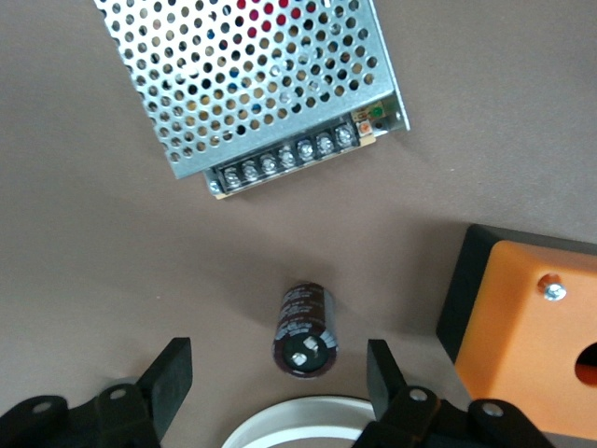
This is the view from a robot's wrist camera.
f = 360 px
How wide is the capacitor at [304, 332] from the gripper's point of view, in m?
0.026 m
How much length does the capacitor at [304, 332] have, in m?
0.049 m
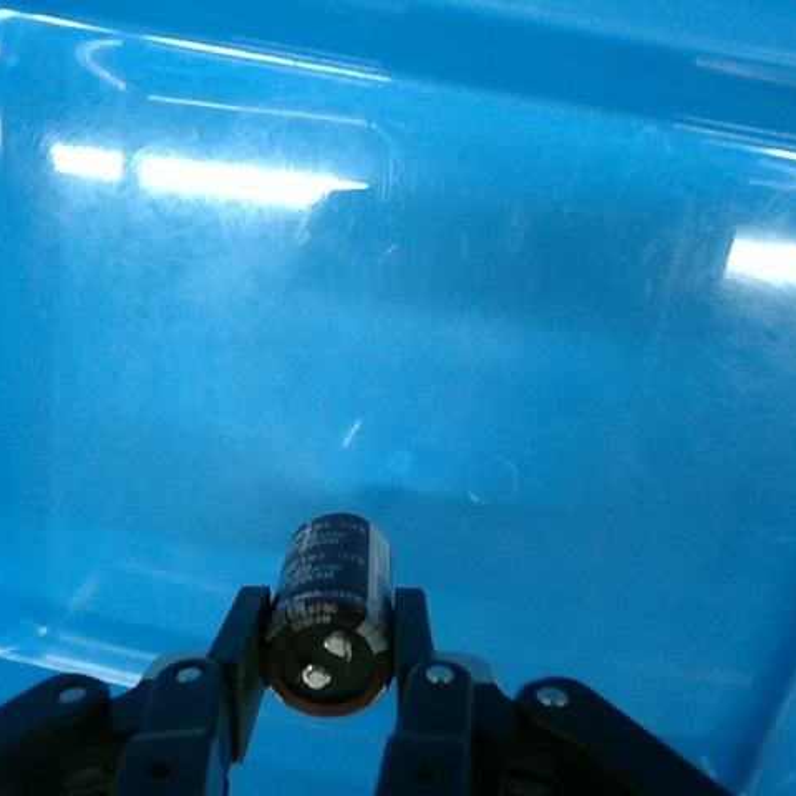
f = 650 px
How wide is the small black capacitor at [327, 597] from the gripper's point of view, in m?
0.027 m
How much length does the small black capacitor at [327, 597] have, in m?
0.048 m
